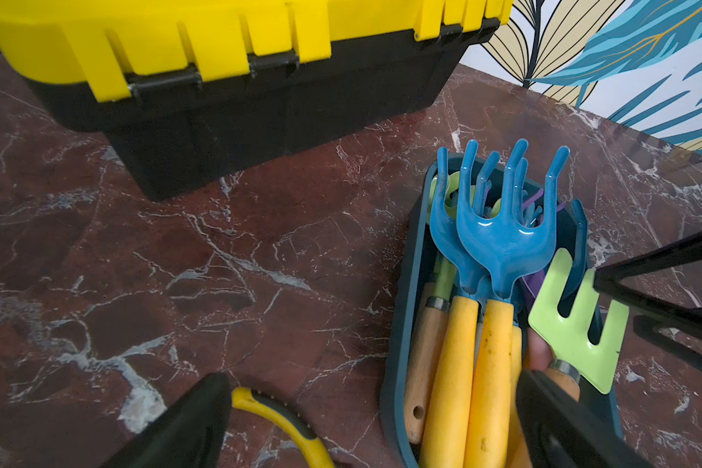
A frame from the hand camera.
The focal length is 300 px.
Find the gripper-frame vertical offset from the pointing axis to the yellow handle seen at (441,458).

0.113 meters down.

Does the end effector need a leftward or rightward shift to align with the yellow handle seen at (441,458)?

Right.

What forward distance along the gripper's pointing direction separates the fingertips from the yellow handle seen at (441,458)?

About 0.036 meters.

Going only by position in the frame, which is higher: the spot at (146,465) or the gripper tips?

The gripper tips.

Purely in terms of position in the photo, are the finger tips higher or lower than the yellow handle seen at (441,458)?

Higher.

